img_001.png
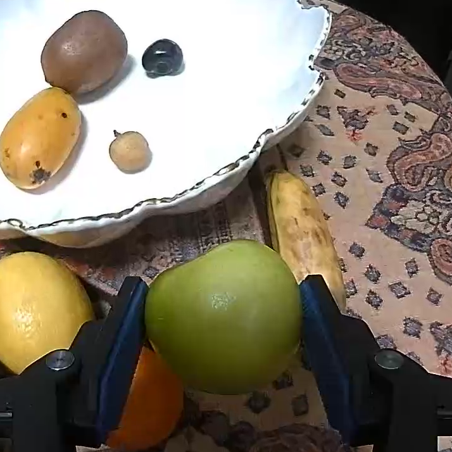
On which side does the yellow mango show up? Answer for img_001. Left
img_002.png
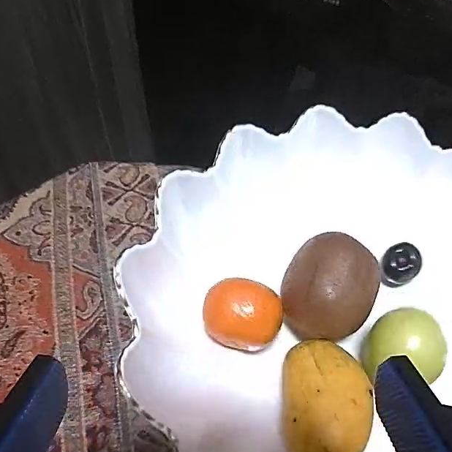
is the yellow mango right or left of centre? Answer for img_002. Right
